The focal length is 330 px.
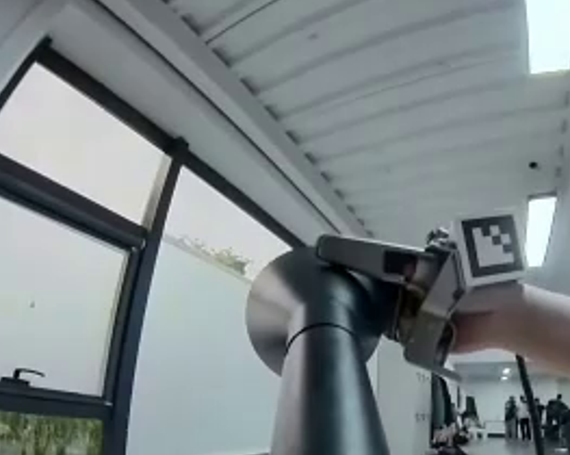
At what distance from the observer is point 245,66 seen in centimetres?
191.0

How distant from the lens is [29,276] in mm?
1187

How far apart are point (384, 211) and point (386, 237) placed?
45.4 cm

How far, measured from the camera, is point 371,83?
1914 millimetres

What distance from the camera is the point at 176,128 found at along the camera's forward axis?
1.962 meters

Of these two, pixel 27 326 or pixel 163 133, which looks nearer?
pixel 27 326

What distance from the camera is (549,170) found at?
6.819ft

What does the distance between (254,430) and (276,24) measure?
2.446m

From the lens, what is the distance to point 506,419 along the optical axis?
4396 mm

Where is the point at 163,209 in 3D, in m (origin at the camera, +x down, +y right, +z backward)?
(-0.114, -0.649, -1.780)

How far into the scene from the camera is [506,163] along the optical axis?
2.170 m

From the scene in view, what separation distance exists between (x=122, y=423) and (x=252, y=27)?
2026mm

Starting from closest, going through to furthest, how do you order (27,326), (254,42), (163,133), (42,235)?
(27,326) → (42,235) → (254,42) → (163,133)

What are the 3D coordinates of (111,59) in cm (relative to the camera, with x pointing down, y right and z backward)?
(-85.5, -84.3, -155.1)

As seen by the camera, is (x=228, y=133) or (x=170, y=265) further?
(x=228, y=133)

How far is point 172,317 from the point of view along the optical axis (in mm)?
1726

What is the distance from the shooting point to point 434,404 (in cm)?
372.8

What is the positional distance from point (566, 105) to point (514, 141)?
0.434 meters

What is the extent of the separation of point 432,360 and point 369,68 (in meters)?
1.902

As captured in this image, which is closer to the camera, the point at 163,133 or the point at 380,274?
the point at 380,274

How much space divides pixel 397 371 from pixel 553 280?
8.418 feet

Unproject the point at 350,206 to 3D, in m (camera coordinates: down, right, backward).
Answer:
(-0.197, 0.578, -2.971)

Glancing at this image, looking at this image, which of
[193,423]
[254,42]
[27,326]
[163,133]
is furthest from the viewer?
[163,133]
